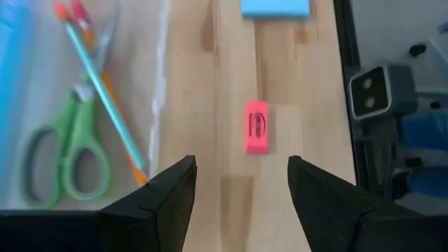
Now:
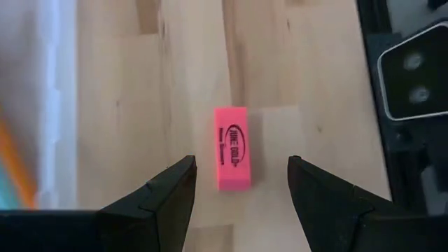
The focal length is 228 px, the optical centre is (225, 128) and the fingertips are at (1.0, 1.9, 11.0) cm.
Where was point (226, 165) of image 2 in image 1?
[252, 137]
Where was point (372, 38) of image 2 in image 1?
[347, 69]
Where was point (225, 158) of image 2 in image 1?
[252, 132]
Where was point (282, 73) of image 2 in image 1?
[290, 84]
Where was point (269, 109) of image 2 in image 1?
[281, 105]
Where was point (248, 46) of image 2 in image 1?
[270, 65]
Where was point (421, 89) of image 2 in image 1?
[370, 100]
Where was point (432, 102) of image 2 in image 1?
[375, 107]
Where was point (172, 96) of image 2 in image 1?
[220, 92]
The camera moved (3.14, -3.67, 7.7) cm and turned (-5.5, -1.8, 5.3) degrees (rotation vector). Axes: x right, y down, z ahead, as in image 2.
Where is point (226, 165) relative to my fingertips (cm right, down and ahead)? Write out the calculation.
Same point in image 1: (252, 137)
Lens distortion: small
Without the rotation = (252, 137) rotated by (5.5, 1.8, -5.3) degrees = (259, 112)
Shift in y = 112 - 165 = -53 px
Pixels from centre = 112 - 128 = -16 px
Depth = (focal length * move down - pixels from centre * move ahead) / shift = (228 * (-3.67) - (-16) * 7.7) / (-53) = (-836.76 - (-123.2)) / (-53) = -713.56 / (-53) = 13.5 cm
Right of the camera = (x - centre x) * depth / focal length = (226 - 225) * 13.5 / 228 = 0.1 cm
Down from the camera = (y - centre y) * depth / focal length = (165 - 128) * 13.5 / 228 = 2.2 cm
From the fingertips = (right, down, depth) - fingertips = (0.1, 2.2, 13.5) - (1.0, 1.9, 11.0) = (-0.9, 0.3, 2.5) cm
Between the fingers? no
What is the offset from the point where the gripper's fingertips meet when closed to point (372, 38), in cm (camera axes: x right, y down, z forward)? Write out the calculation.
Same point in image 1: (347, 69)
Lens distortion: small
Without the rotation = (347, 69) rotated by (5.5, 1.8, -5.3) degrees = (353, 32)
Shift in x = 353 - 372 = -19 px
Pixels from centre = 353 - 225 = 128 px
Depth = (focal length * move right - pixels from centre * move ahead) / shift = (228 * 3.14 - 128 * 7.7) / (-19) = (715.92 - 985.6) / (-19) = -269.68 / (-19) = 14.2 cm
Right of the camera ~ 9.3 cm
Down from the camera ~ -5.7 cm
From the fingertips = (right, down, depth) - fingertips = (9.3, -5.7, 14.2) - (1.0, 1.9, 11.0) = (8.3, -7.6, 3.2) cm
Between the fingers? no
